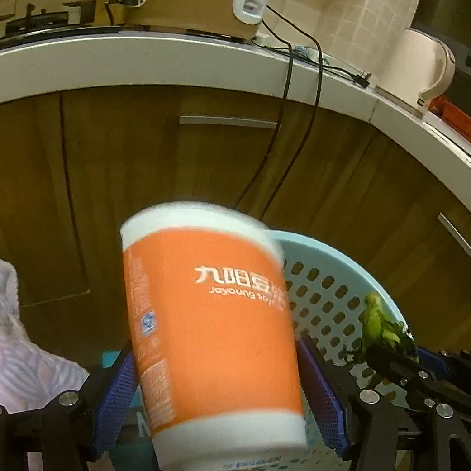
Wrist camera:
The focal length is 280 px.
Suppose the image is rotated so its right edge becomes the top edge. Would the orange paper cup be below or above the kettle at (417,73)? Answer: Below
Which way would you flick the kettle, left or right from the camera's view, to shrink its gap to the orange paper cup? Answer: Left
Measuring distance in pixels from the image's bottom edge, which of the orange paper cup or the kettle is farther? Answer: The kettle
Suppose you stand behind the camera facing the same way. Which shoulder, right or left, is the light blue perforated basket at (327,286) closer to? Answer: Right
